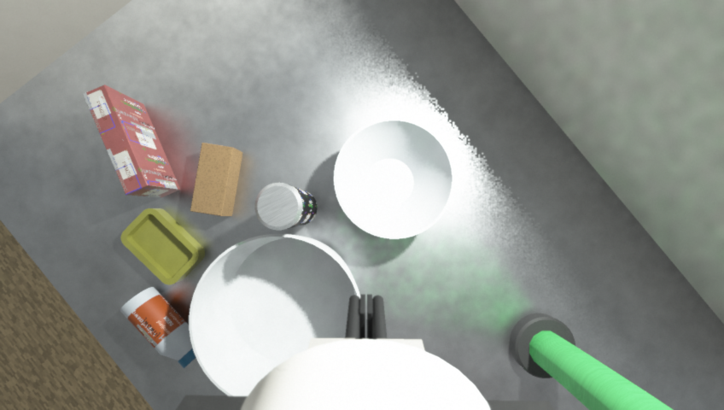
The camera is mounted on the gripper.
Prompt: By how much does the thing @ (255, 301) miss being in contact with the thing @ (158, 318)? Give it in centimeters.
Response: Approx. 4.2 centimetres

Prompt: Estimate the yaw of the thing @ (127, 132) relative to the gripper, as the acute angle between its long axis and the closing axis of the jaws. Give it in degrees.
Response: Approx. 66°

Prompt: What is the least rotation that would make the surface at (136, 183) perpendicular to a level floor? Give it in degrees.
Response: Approx. 90°

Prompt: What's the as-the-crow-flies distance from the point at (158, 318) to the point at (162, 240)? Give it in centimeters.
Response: Approx. 11.0 centimetres

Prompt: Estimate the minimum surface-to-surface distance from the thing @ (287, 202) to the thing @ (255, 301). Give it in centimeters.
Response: Approx. 0.7 centimetres

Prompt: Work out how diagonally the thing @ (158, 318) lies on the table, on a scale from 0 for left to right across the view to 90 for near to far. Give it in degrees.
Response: Approx. 47°

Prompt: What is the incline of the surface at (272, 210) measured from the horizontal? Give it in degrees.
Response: Approx. 0°

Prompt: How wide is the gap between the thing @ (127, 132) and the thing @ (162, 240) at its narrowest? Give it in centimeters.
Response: Approx. 1.7 centimetres

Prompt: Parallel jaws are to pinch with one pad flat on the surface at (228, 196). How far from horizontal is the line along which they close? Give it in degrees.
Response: Approx. 2°

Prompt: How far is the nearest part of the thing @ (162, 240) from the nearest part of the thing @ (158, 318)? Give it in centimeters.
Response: Approx. 1.6 centimetres

